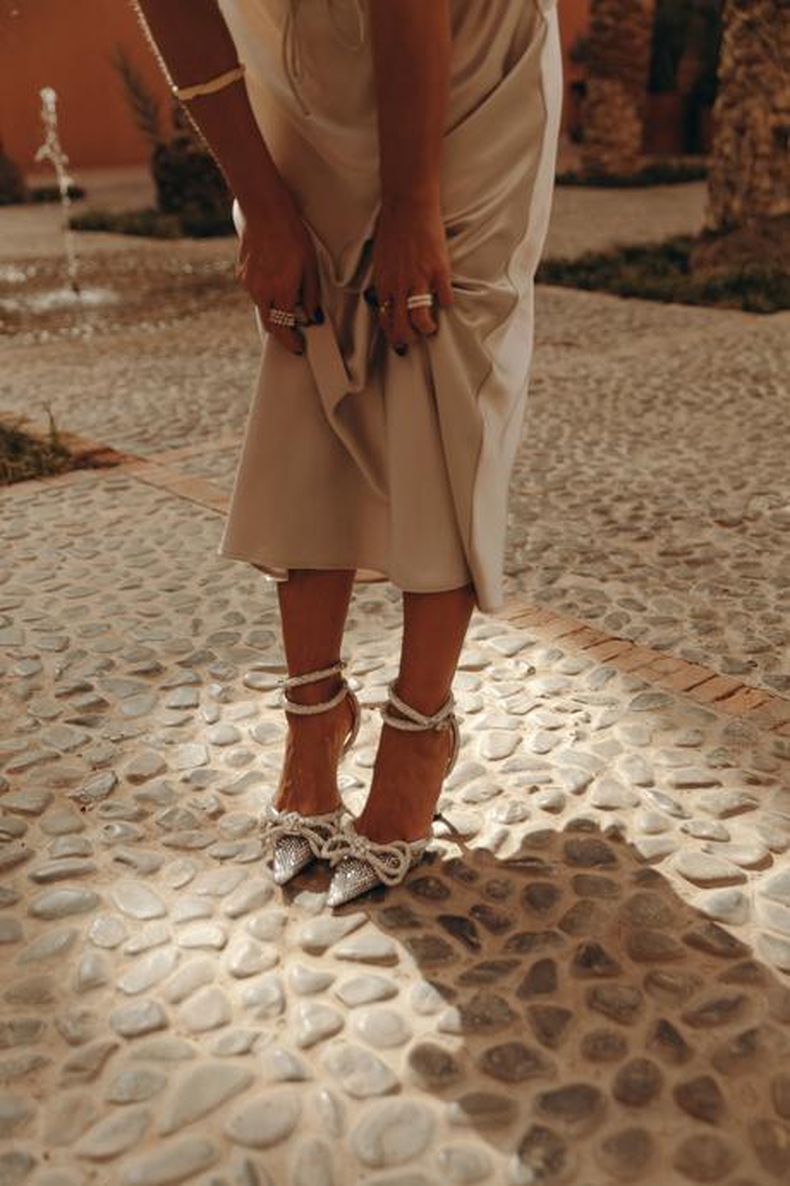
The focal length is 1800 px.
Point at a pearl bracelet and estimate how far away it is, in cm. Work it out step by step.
Position in the image: (210, 83)
Edges: (176, 97), (243, 71)
Size in the image = √((243 − 176)² + (97 − 71)²) = 72 px
Actual size ≈ 6.3 cm
Depth = focal length × actual size / size in the image = 1800 × 6.3 / 72 = 157.5 cm
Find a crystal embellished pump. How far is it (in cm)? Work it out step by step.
Position in the image: (392, 855)
Edges: (342, 904), (450, 693)
Size in the image = √((450 − 342)² + (904 − 693)²) = 237 px
Actual size ≈ 22.3 cm
Depth = focal length × actual size / size in the image = 1800 × 22.3 / 237 = 169.4 cm
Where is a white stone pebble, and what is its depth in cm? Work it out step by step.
Position in the image: (170, 1162)
Edges: (121, 1181), (215, 1147)
Size in the image = √((215 − 121)² + (1181 − 1147)²) = 100 px
Actual size ≈ 7.8 cm
Depth = focal length × actual size / size in the image = 1800 × 7.8 / 100 = 140.4 cm
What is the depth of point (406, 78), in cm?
148.9
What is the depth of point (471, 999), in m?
1.546
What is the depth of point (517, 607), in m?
2.317
